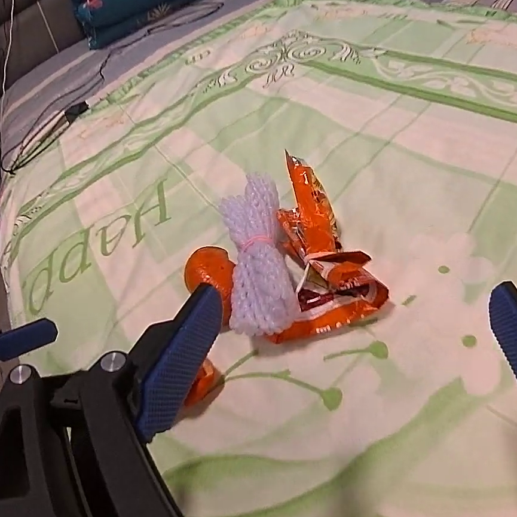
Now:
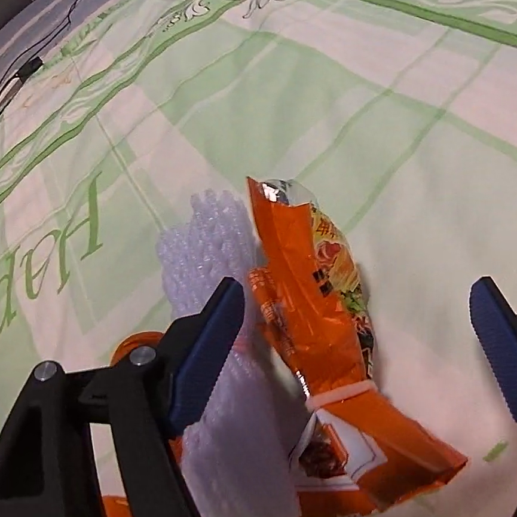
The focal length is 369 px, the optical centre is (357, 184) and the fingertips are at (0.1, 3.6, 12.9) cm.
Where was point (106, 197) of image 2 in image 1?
[170, 193]
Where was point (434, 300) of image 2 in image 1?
[376, 232]
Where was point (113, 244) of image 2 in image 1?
[179, 217]
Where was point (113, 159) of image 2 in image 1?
[175, 172]
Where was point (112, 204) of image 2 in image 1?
[176, 196]
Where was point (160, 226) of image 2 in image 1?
[214, 207]
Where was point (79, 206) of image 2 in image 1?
[148, 199]
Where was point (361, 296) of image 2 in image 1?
[336, 231]
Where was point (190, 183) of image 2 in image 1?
[234, 183]
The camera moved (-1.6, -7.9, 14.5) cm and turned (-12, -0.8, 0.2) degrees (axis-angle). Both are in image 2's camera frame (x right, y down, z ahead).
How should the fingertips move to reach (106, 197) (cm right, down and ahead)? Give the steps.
In image 1: (170, 193)
Lens distortion: significant, but it mostly cancels in the depth
Without the rotation = (170, 193) rotated by (12, 0.8, -0.2) degrees = (173, 116)
Shift in y = 116 - 197 = -81 px
Pixels from centre = 116 - 184 = -68 px
Depth = (focal length × move down - pixels from centre × move ahead) / shift = (369 × (-7.9) - (-68) × 14.5) / (-81) = (-2915.1 - (-986)) / (-81) = -1929.1 / (-81) = 23.8 cm
Right of the camera ≈ -19.6 cm
Down from the camera ≈ 1.0 cm
Offset = (right, down, depth) - fingertips = (-19.6, 1.0, 23.8) - (0.1, 3.6, 12.9) = (-19.7, -2.6, 10.9) cm
Between the fingers? no
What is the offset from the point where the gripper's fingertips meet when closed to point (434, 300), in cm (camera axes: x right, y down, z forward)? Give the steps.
In image 1: (376, 232)
Lens distortion: small
Without the rotation = (376, 232) rotated by (12, 0.8, -0.2) degrees = (381, 154)
Shift in y = 154 - 300 = -146 px
Pixels from centre = 154 - 184 = -30 px
Depth = (focal length × move down - pixels from centre × move ahead) / shift = (369 × (-7.9) - (-30) × 14.5) / (-146) = (-2915.1 - (-435)) / (-146) = -2480.1 / (-146) = 17.0 cm
Right of the camera ≈ 3.7 cm
Down from the camera ≈ 5.7 cm
Offset = (right, down, depth) - fingertips = (3.7, 5.7, 17.0) - (0.1, 3.6, 12.9) = (3.6, 2.1, 4.1) cm
Between the fingers? no
